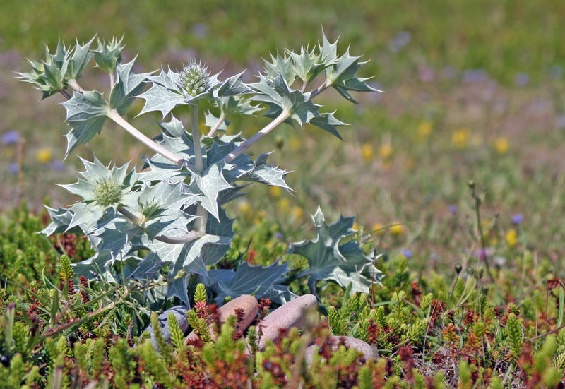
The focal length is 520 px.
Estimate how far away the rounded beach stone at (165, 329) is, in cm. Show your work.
Endpoints: (149, 333), (188, 309)
Real size ≈ 18.3 cm
Size in the image = √((188 - 149)² + (333 - 309)²) = 46 px
Depth = focal length · real size / size in the image = 520 · 18.3 / 46 = 206.9 cm
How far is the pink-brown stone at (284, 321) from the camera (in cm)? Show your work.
Endpoints: (259, 334), (317, 301)
Real size ≈ 26.3 cm
Size in the image = √((317 - 259)² + (334 - 301)²) = 67 px
Depth = focal length · real size / size in the image = 520 · 26.3 / 67 = 204.1 cm
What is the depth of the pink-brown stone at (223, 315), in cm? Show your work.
Endpoints: (185, 342), (254, 296)
Real size ≈ 32.7 cm
Size in the image = √((254 - 185)² + (342 - 296)²) = 83 px
Depth = focal length · real size / size in the image = 520 · 32.7 / 83 = 204.9 cm
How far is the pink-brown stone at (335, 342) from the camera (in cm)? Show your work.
Endpoints: (305, 354), (376, 348)
Real size ≈ 26.9 cm
Size in the image = √((376 - 305)² + (354 - 348)²) = 71 px
Depth = focal length · real size / size in the image = 520 · 26.9 / 71 = 197.0 cm
